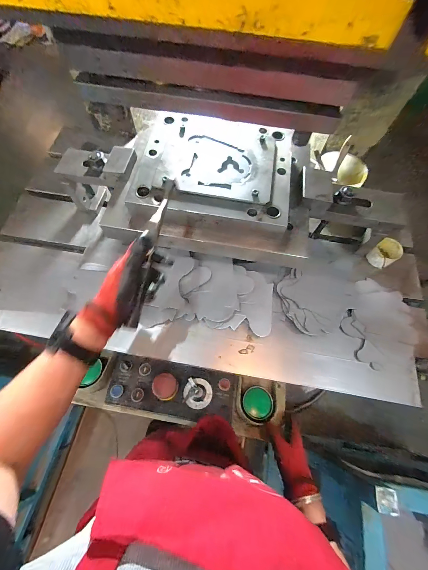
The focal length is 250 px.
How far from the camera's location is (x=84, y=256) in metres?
0.646

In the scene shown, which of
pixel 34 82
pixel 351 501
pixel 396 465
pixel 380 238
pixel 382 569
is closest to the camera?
pixel 382 569

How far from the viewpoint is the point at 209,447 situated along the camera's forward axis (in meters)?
0.432

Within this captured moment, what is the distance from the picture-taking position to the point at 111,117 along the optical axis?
788mm

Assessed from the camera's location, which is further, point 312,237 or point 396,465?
point 396,465

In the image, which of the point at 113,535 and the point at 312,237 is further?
the point at 312,237

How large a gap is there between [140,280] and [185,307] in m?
0.211

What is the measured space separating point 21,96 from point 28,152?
414mm

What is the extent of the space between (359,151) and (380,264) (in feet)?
1.240

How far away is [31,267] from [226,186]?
0.535m

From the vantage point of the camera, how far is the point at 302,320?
54.8 cm

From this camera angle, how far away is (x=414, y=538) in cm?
52.5

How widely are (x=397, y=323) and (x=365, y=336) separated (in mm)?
84

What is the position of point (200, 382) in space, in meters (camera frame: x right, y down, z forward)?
(-0.033, 0.240, 0.606)

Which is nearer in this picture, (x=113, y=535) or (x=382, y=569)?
(x=113, y=535)

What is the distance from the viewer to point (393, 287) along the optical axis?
635 mm

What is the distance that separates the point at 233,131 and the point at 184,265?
12.86 inches

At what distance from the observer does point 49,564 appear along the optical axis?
0.165 metres

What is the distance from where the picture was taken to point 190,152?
0.527 metres

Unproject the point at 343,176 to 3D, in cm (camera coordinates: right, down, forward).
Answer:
(38.2, -32.3, 72.8)

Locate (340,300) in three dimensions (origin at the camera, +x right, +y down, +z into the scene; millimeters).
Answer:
(314, 39, 608)

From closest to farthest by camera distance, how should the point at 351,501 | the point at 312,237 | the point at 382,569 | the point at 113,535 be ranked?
the point at 113,535, the point at 382,569, the point at 351,501, the point at 312,237

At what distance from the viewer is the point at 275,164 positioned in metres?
0.525
